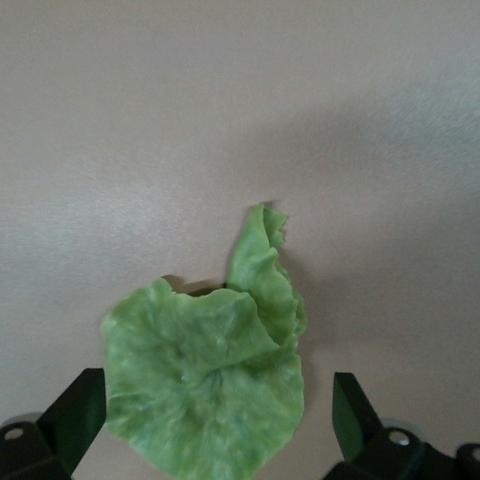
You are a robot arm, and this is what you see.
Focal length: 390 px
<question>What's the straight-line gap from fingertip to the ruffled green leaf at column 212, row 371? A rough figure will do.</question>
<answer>About 3 cm</answer>
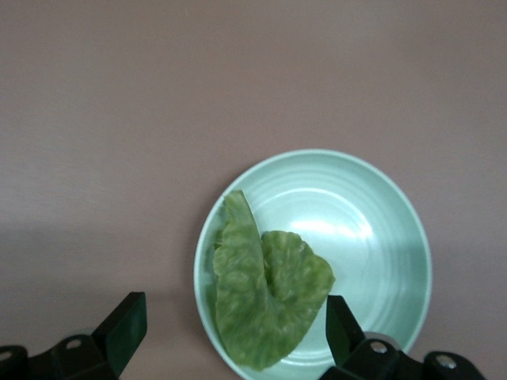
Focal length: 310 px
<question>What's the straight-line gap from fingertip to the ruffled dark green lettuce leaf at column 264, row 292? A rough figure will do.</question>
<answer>About 6 cm</answer>
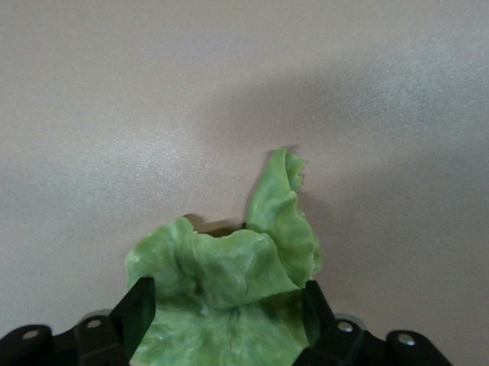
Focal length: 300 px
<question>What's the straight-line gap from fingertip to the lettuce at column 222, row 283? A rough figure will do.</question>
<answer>About 3 cm</answer>
